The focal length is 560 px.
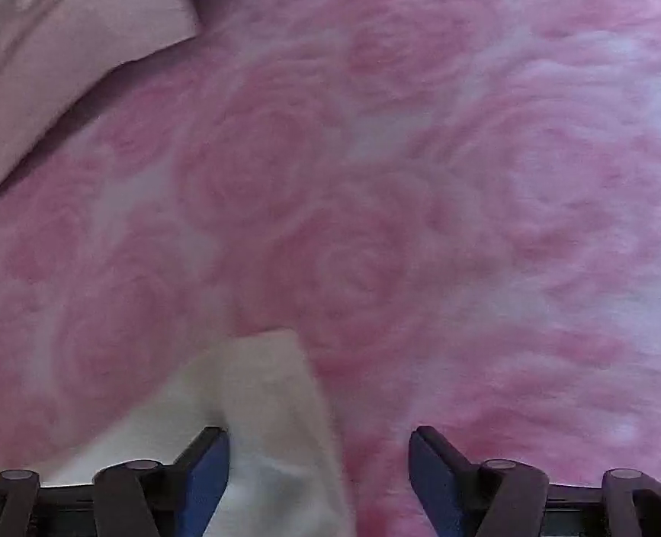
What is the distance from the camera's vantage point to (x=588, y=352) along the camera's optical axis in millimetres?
174

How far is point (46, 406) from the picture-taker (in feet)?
0.996

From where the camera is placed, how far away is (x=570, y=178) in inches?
8.32

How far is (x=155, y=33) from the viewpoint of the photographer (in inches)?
15.82

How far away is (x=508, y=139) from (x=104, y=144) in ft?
1.059

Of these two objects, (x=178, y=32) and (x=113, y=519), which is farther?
(x=178, y=32)

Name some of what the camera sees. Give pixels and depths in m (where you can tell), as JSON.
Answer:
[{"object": "plush rose-patterned pink blanket", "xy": [579, 155], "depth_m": 0.214}, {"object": "soft cream garment", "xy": [267, 461]}]

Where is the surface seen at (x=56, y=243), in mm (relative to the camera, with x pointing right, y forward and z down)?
(-204, 393, -21)

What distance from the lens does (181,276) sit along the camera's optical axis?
0.298 metres

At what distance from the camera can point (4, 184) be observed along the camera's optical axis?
505 millimetres

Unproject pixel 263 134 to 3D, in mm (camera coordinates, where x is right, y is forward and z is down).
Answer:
(-38, 324, -78)

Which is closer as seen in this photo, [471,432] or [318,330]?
[471,432]

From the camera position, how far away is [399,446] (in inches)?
7.43

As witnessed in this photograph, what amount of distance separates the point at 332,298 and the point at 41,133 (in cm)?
36.3

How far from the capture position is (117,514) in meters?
0.074

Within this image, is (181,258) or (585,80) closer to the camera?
(585,80)

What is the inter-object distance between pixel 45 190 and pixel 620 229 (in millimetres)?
438

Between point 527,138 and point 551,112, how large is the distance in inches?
0.70
